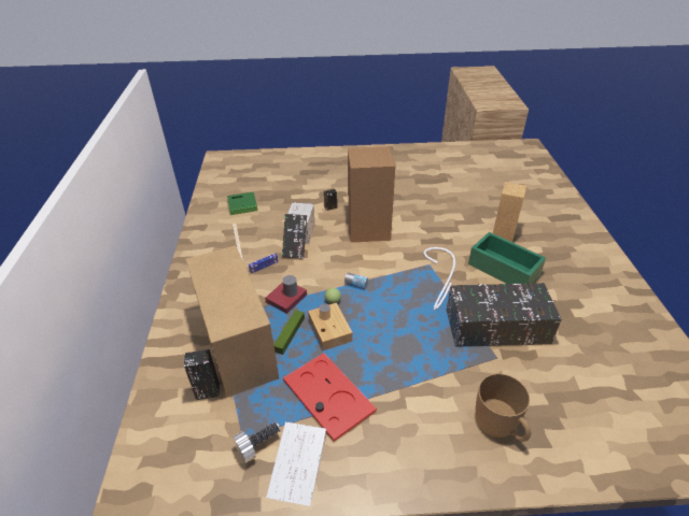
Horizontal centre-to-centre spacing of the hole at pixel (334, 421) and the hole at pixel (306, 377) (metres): 0.11
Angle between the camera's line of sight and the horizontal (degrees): 41
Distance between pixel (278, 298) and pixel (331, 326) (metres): 0.15
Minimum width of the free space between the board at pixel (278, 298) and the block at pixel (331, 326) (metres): 0.05
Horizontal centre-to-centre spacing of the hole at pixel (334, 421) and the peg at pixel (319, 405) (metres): 0.04
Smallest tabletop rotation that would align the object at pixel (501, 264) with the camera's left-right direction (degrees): 42
